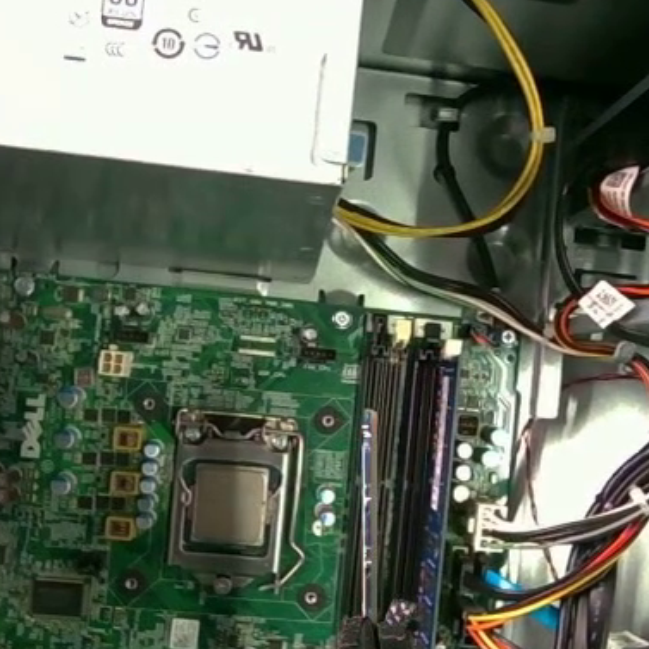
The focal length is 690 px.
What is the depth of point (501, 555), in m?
0.299
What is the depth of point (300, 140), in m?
0.149
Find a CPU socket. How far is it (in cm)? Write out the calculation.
Pixel: (238, 463)
Endpoints: (232, 579), (240, 415)
Size in the image = sqrt((240 - 232)^2 + (579 - 415)^2) = 164 px
Physical size: about 6.8 cm
Distance from the camera = focal length * physical size / size in the image = 690 * 6.8 / 164 = 28.6 cm
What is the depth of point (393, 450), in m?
0.289
